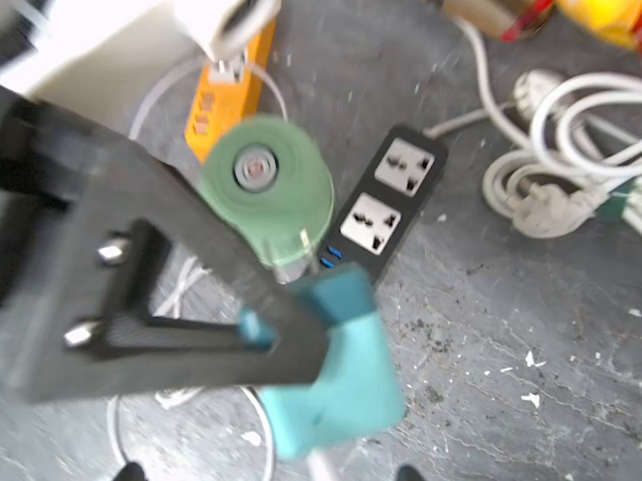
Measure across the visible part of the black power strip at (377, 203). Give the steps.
Actual size ~ 5.0 cm
Edges: (353, 188), (411, 224)
Size in pixels = sqrt((411 - 353)**2 + (224 - 188)**2) = 68 px
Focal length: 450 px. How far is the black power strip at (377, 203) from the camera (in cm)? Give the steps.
Distance from the camera = focal length * actual size / size in pixels = 450 * 5.0 / 68 = 33.1 cm
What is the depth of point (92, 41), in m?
0.123
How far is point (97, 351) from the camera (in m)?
0.114
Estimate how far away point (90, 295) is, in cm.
10.9
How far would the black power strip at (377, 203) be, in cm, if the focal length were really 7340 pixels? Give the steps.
Distance from the camera = focal length * actual size / size in pixels = 7340 * 5.0 / 68 = 539.7 cm
